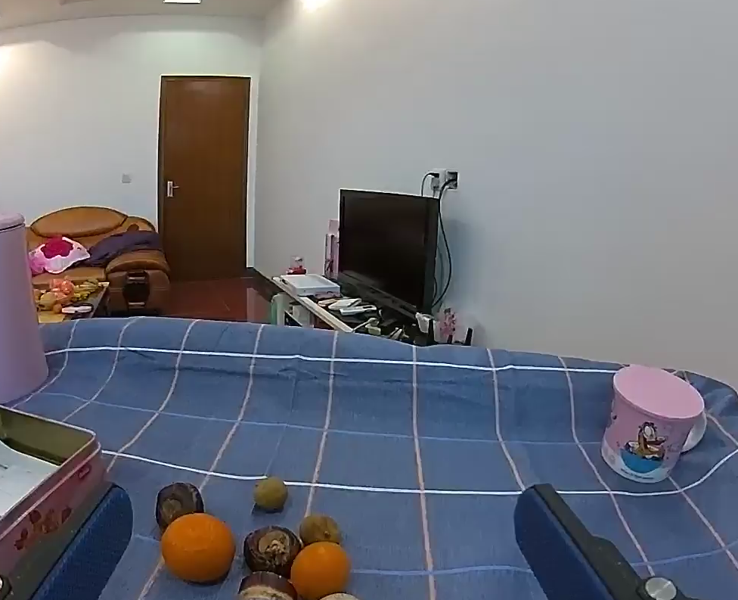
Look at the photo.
<question>Under 15 ft from the camera, the spot at (162, 273)?</question>
<answer>Yes.</answer>
<question>Estimate how far from the lens the spot at (277, 209) is. Reply in plain English.</question>
<answer>I'd estimate 12 ft.</answer>
<question>What distance is the spot at (324, 40) from the camera at? Reply in plain English.</question>
<answer>The spot at (324, 40) sits about 9 ft away.</answer>
<question>Along the viewing direction, how far away is the spot at (637, 544)? Reply in plain English.</question>
<answer>Looks like 1 ft.</answer>
<question>Which one is less deep in the scene, the spot at (689, 317) or the spot at (60, 473)? Reply in plain English.</question>
<answer>The spot at (60, 473), it seems.</answer>
